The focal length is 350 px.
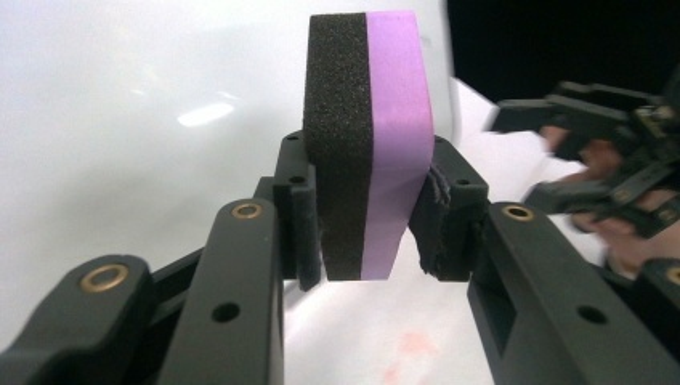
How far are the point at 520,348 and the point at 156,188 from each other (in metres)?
0.161

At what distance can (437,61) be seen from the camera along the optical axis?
1.123 feet

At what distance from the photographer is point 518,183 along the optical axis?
0.432m

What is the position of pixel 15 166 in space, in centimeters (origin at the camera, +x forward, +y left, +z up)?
(12.8, 12.0, 1.0)

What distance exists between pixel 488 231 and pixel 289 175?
49mm

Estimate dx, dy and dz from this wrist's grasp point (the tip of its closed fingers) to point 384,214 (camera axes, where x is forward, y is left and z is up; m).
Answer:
(0.001, -0.009, -0.011)

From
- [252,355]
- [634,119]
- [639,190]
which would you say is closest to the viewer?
[252,355]

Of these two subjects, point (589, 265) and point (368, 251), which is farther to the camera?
point (368, 251)

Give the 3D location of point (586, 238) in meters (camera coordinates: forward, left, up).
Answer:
(0.399, -0.284, -0.053)

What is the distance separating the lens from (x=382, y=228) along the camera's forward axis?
0.115 m

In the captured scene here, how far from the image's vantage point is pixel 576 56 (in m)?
0.736

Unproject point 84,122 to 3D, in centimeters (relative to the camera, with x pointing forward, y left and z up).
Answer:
(14.1, 10.5, 2.9)

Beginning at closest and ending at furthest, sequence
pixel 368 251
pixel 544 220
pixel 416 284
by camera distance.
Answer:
pixel 544 220, pixel 368 251, pixel 416 284

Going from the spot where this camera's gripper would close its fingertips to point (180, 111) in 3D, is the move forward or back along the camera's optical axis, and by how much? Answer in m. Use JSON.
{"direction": "forward", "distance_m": 0.061}

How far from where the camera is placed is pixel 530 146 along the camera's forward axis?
19.50 inches

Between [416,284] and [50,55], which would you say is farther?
[416,284]

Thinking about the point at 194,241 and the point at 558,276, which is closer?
the point at 558,276

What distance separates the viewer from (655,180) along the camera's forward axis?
0.666 feet

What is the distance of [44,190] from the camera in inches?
5.33

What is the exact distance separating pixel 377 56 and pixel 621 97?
24.0 cm

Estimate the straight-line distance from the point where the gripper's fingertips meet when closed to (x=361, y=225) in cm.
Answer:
1.6

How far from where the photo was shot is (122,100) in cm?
15.1

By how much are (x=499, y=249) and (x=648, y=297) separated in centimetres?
2.6

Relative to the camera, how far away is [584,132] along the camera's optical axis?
0.241 meters

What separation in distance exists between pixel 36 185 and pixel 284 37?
0.475ft

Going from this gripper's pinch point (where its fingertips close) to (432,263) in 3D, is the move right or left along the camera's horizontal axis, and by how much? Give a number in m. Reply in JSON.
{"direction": "right", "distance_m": 0.021}

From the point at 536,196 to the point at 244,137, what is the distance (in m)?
0.170
